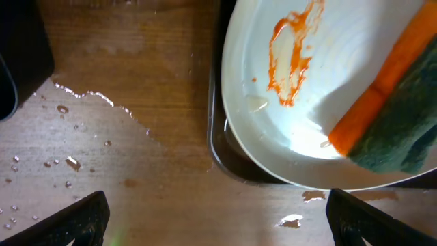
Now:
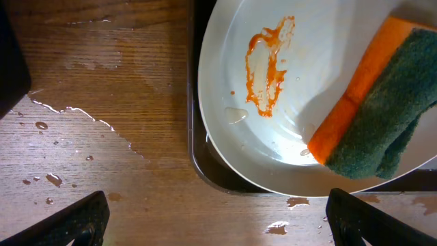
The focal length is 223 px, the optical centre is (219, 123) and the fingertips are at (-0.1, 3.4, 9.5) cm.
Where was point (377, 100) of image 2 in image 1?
[408, 90]
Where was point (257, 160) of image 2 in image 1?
[275, 150]
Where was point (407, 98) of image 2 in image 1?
out of view
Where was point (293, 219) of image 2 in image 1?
[307, 213]
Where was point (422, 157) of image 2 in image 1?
out of view
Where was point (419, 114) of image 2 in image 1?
out of view
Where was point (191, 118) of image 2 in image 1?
[212, 105]
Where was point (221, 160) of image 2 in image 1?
[240, 149]
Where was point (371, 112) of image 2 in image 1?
[400, 103]
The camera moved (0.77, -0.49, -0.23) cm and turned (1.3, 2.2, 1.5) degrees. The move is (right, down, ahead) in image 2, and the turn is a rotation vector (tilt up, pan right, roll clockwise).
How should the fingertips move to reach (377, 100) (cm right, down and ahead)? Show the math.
In image 1: (408, 90)
Lens distortion: small, but there's too little parallax to triangulate reliably
Depth ≈ 12.9 cm
Right of the camera ≈ 9.3 cm
Down from the camera ≈ -1.4 cm
Offset = (right, down, depth) - fingertips = (9.3, -1.4, 12.9) - (-0.1, 3.4, 9.5) = (9.4, -4.8, 3.4) cm
Between the fingers? no
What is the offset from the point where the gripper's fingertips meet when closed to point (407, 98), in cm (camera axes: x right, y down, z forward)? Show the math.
In image 1: out of view, so can't triangulate
Depth ≈ 12.0 cm
Right of the camera ≈ 10.3 cm
Down from the camera ≈ -1.4 cm
Offset = (right, down, depth) - fingertips = (10.3, -1.4, 12.0) - (-0.1, 3.4, 9.5) = (10.4, -4.8, 2.5) cm
Between the fingers? no
